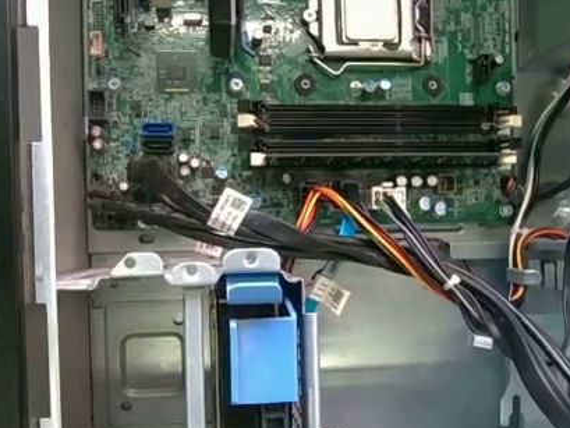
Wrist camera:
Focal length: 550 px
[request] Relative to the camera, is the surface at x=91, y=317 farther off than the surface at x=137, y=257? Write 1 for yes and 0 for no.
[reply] 1
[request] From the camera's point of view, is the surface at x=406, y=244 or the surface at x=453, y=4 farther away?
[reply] surface at x=453, y=4
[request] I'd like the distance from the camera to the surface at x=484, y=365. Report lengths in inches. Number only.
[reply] 13.4
